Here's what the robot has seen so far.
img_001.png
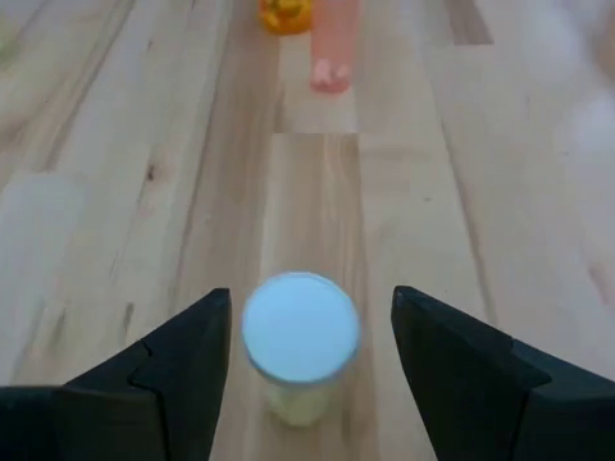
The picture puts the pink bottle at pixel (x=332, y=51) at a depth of 22.0 cm.
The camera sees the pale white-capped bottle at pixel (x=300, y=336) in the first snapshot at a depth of 9.2 cm.
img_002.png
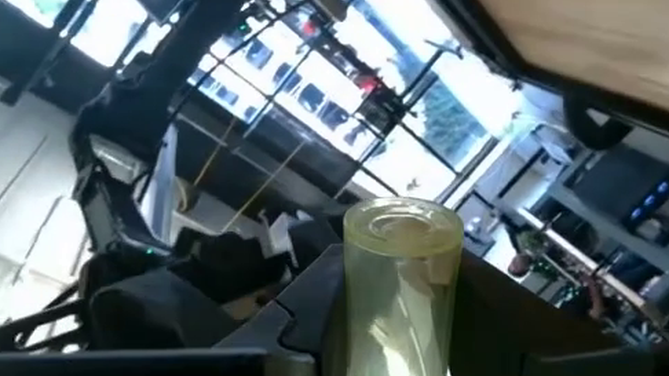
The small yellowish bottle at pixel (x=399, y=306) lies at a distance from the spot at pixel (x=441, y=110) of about 461.6 cm.
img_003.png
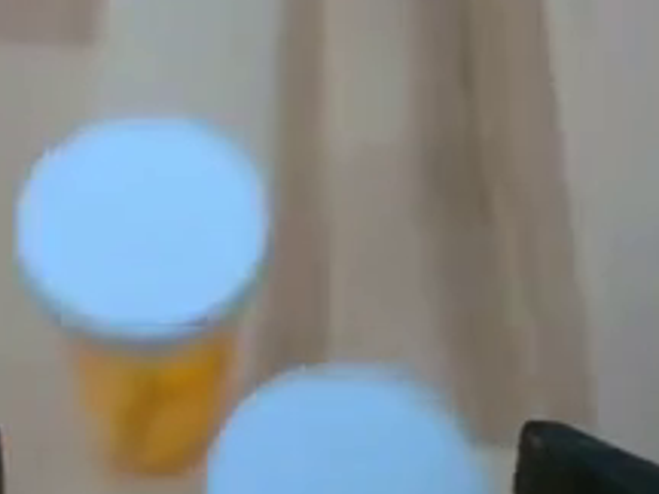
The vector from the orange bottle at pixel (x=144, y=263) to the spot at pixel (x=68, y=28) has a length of 10.4 cm.
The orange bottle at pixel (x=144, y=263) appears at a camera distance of 9.9 cm.
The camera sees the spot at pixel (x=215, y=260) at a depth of 10.1 cm.
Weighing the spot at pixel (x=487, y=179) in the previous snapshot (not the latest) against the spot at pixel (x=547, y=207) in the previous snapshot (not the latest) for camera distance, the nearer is the spot at pixel (x=547, y=207) in the previous snapshot (not the latest).
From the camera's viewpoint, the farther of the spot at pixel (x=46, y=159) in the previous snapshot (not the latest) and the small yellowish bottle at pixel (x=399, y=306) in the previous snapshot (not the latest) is the spot at pixel (x=46, y=159) in the previous snapshot (not the latest).
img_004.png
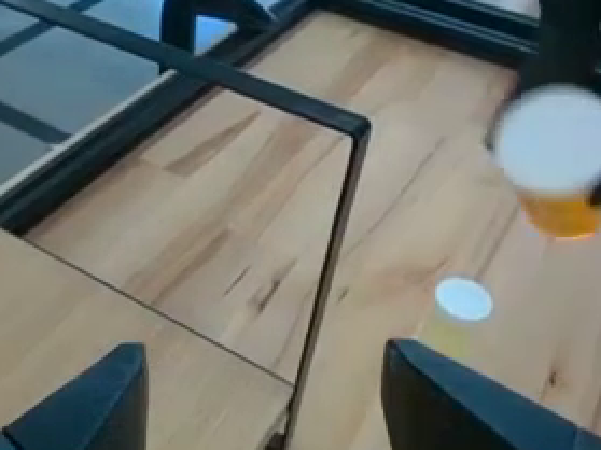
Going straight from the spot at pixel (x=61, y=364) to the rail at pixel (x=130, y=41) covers 14.3 cm.
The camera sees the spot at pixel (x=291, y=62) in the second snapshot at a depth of 413.9 cm.
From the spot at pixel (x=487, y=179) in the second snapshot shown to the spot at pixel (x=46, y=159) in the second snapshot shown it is 389.3 cm.
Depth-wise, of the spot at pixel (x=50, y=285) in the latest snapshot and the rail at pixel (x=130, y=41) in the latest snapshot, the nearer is the rail at pixel (x=130, y=41) in the latest snapshot.
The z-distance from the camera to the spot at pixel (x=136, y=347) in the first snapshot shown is 6.9 cm.
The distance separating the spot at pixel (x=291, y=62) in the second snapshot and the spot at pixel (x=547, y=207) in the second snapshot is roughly 261.1 cm.
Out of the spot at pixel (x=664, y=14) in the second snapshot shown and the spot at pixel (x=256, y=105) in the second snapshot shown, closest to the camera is the spot at pixel (x=664, y=14) in the second snapshot shown.
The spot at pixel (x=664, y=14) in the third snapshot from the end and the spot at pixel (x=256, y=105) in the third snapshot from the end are 413.5 cm apart.
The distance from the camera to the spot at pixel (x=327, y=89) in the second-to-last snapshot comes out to 19.0 cm.
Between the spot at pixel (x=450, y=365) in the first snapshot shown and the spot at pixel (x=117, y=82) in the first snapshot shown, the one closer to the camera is the spot at pixel (x=450, y=365) in the first snapshot shown.
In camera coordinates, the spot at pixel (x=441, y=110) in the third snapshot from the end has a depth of 450.0 cm.
